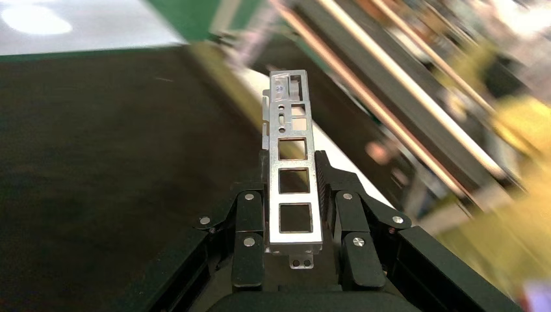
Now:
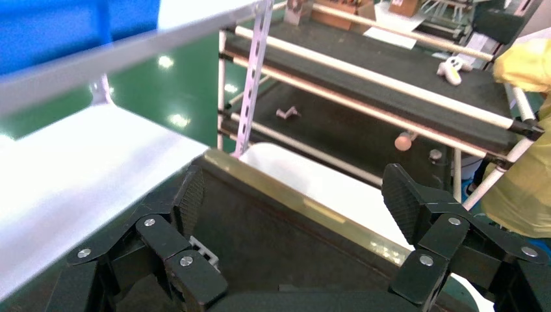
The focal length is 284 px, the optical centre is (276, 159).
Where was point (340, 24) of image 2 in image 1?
[369, 9]
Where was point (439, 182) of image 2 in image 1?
[394, 200]
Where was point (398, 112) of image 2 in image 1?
[399, 114]
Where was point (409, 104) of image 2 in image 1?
[412, 112]
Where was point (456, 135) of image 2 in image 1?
[441, 159]
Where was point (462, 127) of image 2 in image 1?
[449, 154]
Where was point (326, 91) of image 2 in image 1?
[338, 62]
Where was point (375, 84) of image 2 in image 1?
[388, 77]
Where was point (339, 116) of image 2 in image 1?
[329, 101]
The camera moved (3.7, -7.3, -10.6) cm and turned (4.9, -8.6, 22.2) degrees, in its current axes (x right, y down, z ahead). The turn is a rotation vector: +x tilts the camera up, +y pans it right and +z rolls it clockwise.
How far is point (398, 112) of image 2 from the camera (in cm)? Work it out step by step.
Same point in image 1: (399, 114)
Lens distortion: small
With the camera's turn undone = (399, 114) rotated by (-4.9, 8.6, -22.2) degrees = (426, 82)
Shift in y = 82 − 112 = -30 px
Pixels from centre = 82 − 159 = -77 px
Depth = (focal length × move down − pixels from centre × move ahead) ÷ shift = (284 × (-7.3) − (-77) × (-10.6)) ÷ (-30) = (-2073.2 − 816.2) ÷ (-30) = -2889.4 ÷ (-30) = 96.3 cm
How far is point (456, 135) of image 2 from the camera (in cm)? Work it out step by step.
Same point in image 1: (441, 159)
Lens distortion: small
With the camera's turn undone = (441, 159) rotated by (-4.9, 8.6, -22.2) degrees = (492, 107)
Shift in x = 492 − 456 = 36 px
Pixels from centre = 492 − 276 = 216 px
Depth = (focal length × move right − pixels from centre × move ahead) ÷ shift = (284 × 3.7 − 216 × (-10.6)) ÷ 36 = (1050.8 − (-2289.6)) ÷ 36 = 3340.4 ÷ 36 = 92.8 cm
